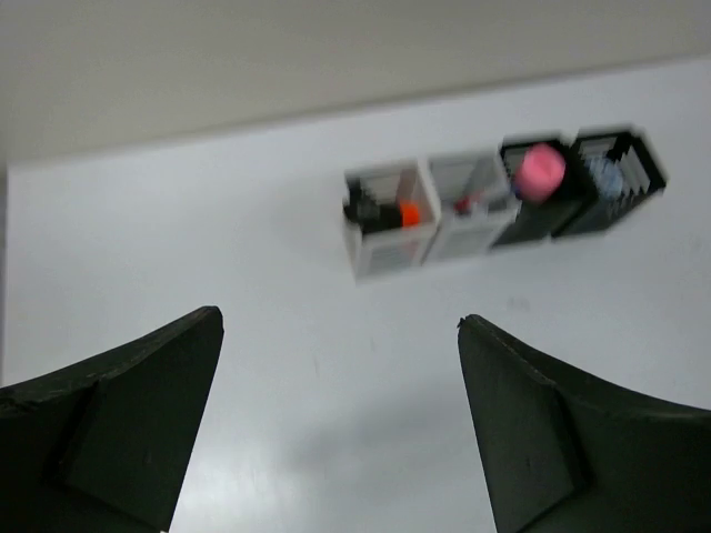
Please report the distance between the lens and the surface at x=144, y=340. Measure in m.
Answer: 0.110 metres.
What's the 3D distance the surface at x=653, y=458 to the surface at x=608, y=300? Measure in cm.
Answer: 54.3 centimetres.
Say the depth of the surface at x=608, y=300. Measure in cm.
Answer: 52.3 centimetres.
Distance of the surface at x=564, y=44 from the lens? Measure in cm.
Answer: 57.6 centimetres.
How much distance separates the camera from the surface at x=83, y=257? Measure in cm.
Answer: 49.7 centimetres.
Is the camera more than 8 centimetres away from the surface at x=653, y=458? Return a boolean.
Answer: False
